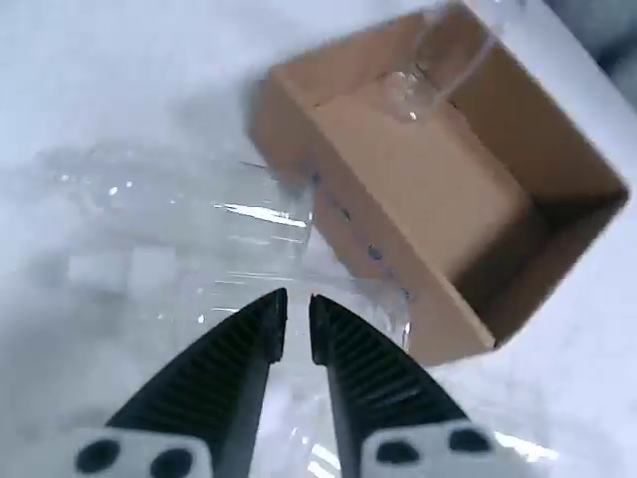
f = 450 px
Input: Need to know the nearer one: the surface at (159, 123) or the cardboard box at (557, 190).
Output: surface at (159, 123)
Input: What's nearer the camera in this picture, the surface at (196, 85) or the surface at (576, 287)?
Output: surface at (196, 85)
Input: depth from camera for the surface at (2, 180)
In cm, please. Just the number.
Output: 20.9
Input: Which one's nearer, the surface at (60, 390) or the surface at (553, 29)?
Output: surface at (60, 390)
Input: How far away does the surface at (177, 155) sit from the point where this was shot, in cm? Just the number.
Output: 24.2
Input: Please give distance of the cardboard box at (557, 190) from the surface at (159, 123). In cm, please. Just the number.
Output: 25.3
